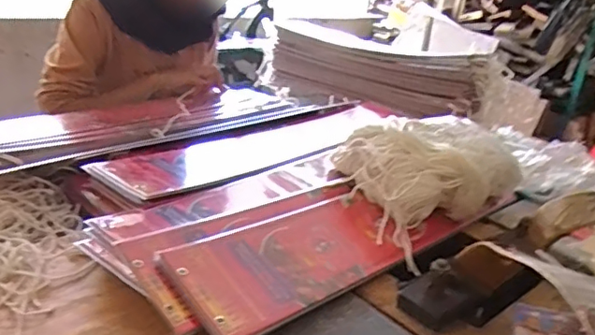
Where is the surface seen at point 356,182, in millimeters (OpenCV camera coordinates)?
(73, 18, 677)

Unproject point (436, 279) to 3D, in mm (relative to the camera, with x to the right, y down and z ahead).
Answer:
(134, 108, 536)

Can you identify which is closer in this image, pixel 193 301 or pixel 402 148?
pixel 193 301

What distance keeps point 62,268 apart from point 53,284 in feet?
0.100

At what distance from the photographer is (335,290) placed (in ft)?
1.756

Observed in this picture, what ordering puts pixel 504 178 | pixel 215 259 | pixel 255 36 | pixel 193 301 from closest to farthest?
1. pixel 193 301
2. pixel 215 259
3. pixel 504 178
4. pixel 255 36

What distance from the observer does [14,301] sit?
0.484 m

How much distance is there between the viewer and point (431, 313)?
1.734ft

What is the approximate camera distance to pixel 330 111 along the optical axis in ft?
3.374

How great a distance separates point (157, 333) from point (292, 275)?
0.132m

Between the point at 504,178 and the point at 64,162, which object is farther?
the point at 504,178

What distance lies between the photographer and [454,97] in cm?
111.5

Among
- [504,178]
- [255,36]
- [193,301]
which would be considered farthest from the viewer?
[255,36]

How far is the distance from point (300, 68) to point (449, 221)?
0.793 metres

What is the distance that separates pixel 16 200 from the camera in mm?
621

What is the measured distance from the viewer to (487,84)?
1.081 metres

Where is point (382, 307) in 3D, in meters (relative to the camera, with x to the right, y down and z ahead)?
(0.083, 0.138, 0.546)

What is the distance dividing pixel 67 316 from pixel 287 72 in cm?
103.9

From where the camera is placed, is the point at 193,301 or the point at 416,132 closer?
the point at 193,301

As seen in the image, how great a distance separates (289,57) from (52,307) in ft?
3.422

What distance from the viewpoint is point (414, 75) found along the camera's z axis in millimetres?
1177

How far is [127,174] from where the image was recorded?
65.2 centimetres

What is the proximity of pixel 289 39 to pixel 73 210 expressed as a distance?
2.915 feet
